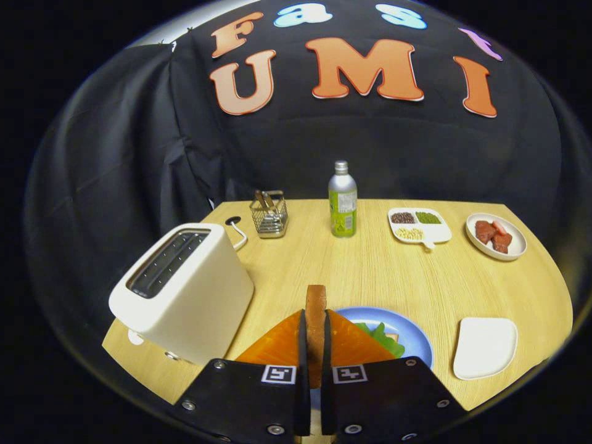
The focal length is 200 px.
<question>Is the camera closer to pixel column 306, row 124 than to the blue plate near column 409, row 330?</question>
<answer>no</answer>
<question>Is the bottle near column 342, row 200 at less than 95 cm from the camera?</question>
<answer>yes</answer>
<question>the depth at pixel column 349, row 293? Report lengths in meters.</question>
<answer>0.330 m</answer>
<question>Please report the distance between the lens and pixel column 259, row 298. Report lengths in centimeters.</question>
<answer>34.5 cm</answer>
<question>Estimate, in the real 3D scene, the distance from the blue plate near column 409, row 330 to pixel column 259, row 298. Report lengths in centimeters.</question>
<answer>26.3 cm</answer>
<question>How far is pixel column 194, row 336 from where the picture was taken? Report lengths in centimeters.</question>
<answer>18.4 cm</answer>
